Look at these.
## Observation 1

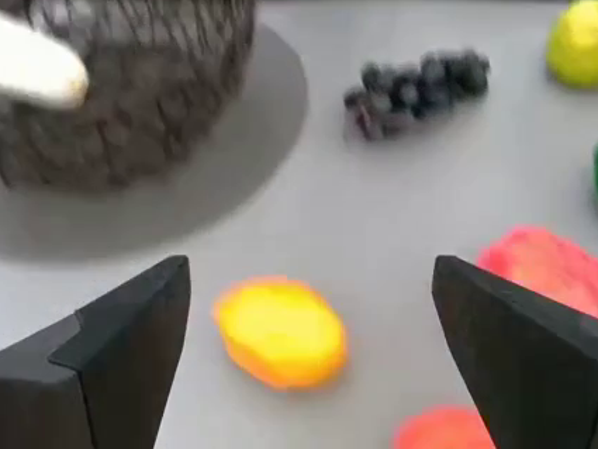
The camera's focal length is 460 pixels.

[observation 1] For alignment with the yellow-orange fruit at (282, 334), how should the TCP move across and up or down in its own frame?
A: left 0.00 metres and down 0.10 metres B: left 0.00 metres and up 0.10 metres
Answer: A: left 0.00 metres and down 0.10 metres
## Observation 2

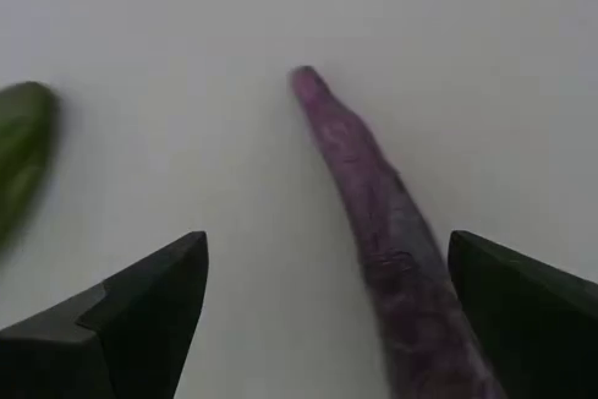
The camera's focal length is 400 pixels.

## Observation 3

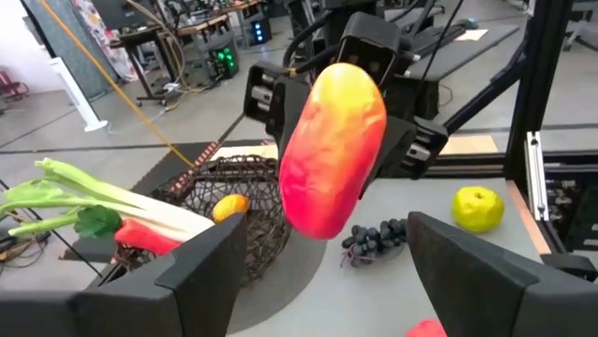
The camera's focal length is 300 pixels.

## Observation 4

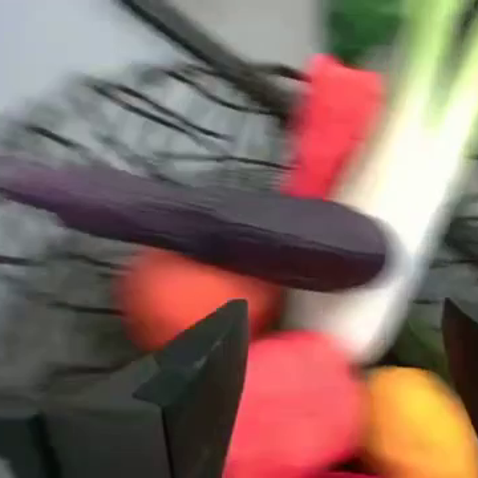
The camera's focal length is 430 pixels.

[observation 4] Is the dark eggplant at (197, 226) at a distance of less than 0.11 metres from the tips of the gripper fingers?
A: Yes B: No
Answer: A: Yes
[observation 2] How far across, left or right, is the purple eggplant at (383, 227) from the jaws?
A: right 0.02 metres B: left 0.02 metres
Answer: A: right 0.02 metres
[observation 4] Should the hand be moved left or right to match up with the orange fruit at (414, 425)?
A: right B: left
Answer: A: right
